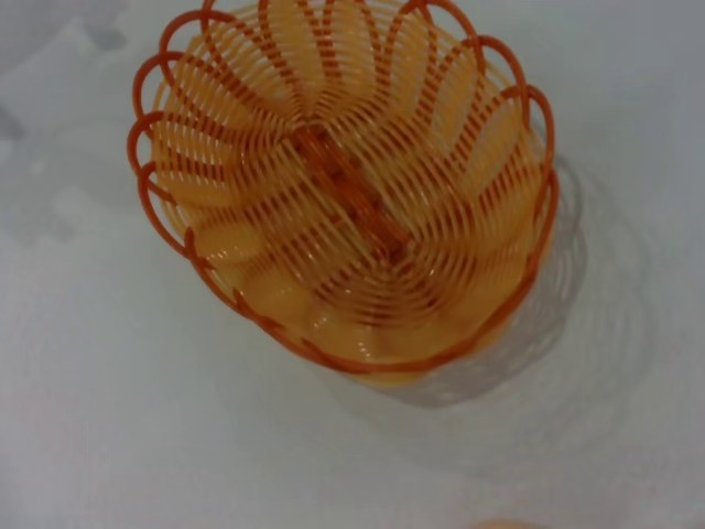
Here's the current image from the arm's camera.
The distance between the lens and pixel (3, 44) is 37.6 cm.
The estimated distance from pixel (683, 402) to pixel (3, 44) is 38.3 cm.
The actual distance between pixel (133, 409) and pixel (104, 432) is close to 1.4 cm.
